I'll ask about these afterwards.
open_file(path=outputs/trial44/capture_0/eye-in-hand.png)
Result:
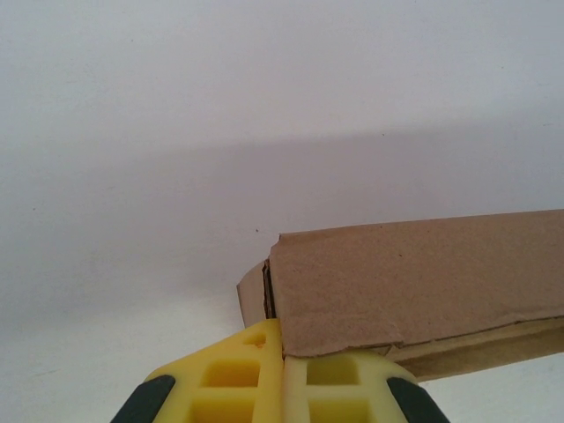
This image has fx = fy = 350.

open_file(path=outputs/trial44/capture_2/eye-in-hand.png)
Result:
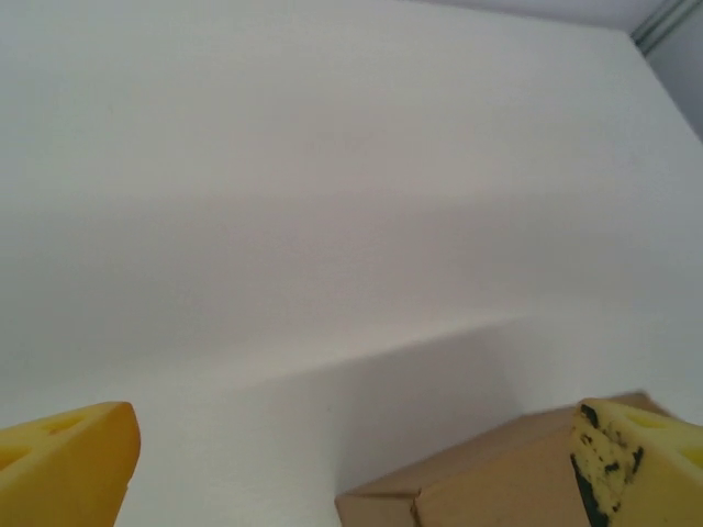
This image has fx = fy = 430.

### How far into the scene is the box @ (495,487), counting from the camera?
Approx. 0.181 m

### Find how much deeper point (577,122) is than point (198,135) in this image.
Approx. 0.179 m

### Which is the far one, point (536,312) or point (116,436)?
Point (536,312)

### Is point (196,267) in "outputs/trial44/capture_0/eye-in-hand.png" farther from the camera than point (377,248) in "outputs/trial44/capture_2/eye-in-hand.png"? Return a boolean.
False

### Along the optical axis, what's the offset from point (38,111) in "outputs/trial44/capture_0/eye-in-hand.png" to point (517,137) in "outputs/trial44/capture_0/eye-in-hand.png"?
Approx. 0.054 m

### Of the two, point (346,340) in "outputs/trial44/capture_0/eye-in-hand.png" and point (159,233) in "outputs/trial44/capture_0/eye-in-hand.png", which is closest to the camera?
Point (346,340) in "outputs/trial44/capture_0/eye-in-hand.png"

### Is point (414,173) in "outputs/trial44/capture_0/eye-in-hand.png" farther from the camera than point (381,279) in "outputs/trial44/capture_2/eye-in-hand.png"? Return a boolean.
False

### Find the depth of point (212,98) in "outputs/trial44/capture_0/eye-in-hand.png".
Approx. 0.209 m

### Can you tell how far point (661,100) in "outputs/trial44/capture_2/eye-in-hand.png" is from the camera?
Approx. 0.600 m

